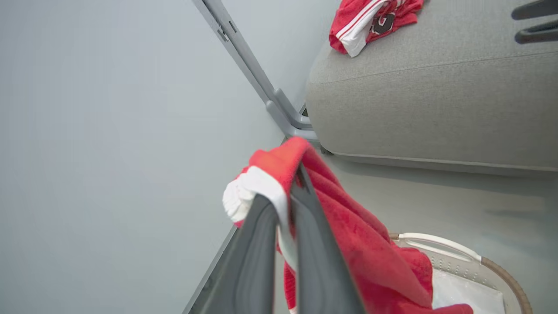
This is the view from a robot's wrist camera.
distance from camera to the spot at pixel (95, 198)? 18.0 inches
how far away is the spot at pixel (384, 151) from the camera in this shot 21.0 inches
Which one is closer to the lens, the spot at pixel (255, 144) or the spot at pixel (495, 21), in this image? the spot at pixel (495, 21)
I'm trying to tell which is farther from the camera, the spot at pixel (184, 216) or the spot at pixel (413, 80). the spot at pixel (184, 216)
